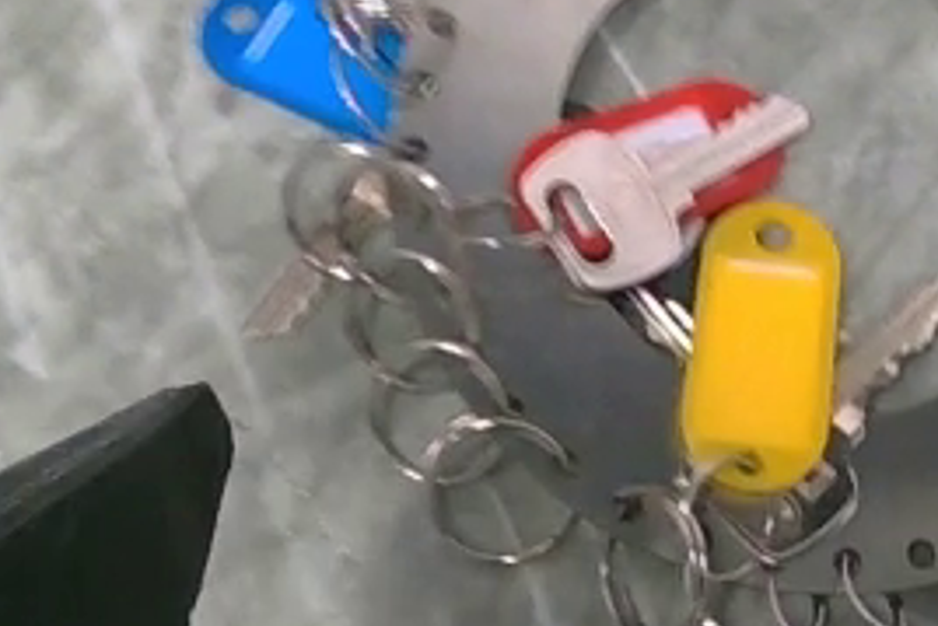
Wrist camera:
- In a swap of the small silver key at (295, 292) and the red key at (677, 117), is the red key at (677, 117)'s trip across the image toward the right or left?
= left
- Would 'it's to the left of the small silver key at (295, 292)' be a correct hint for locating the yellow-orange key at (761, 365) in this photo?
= no
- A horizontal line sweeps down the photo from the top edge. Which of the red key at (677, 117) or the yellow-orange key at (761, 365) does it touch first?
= the red key
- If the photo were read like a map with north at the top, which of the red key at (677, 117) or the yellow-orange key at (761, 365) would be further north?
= the red key
